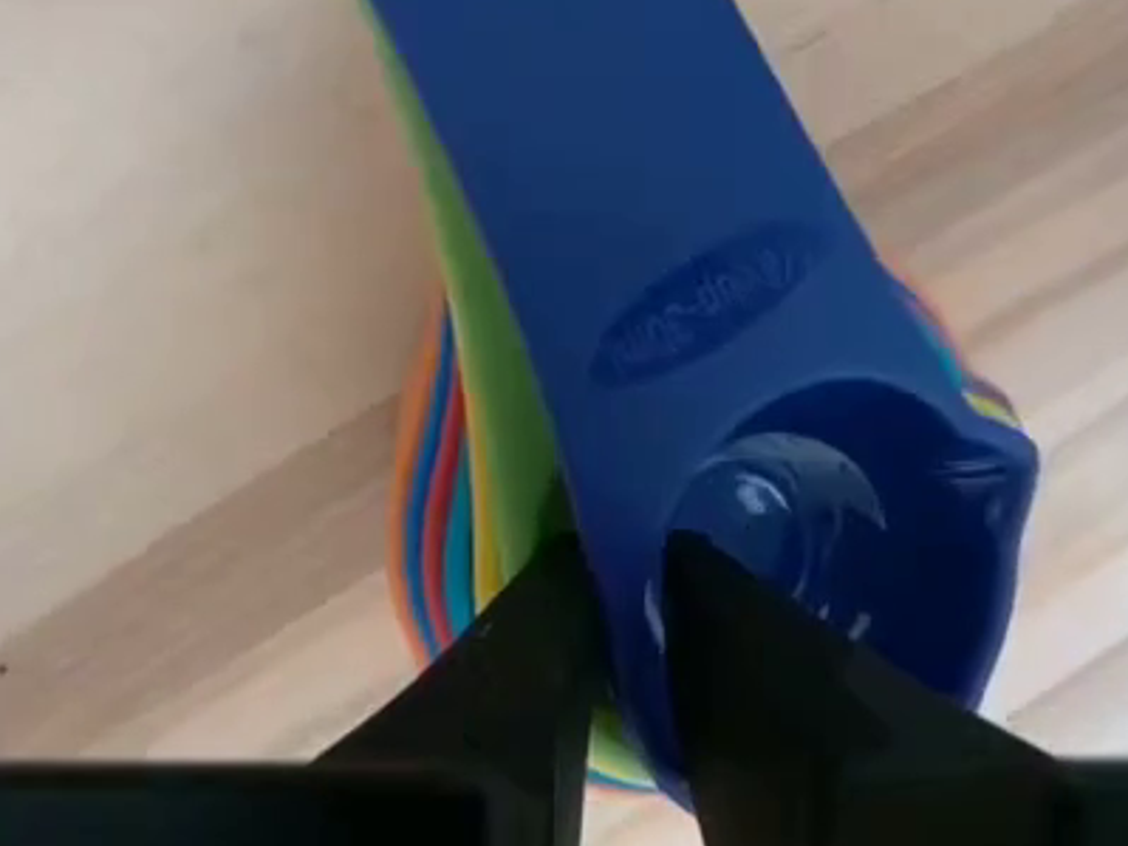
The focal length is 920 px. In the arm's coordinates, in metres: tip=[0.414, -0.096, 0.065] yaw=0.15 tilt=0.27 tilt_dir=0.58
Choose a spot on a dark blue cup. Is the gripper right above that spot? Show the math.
Dark blue cup: at (784, 434)
Spot straight below the gripper: (510, 419)
Error right in the picture ≈ 0.019 m
Error up in the picture ≈ 0.014 m
Picture right, in the arm's axes = (cos(yaw), sin(yaw)) = (cos(0.15), sin(0.15)) = (0.989, 0.149)
Picture up, in the arm's axes = (-sin(yaw), cos(yaw)) = (-0.149, 0.989)
Move = error right × picture right + error up × picture up = 0.019 × (0.989, 0.149) + 0.014 × (-0.149, 0.989) = (0.017, 0.017) m
New position = tip + move = (0.414, -0.096) + (0.017, 0.017) = (0.431, -0.079) m
Length of the move = √(0.017² + 0.017²) = 0.024 m
Lined up (within 0.02 m)? 0.024 ≥ 0.02, so no
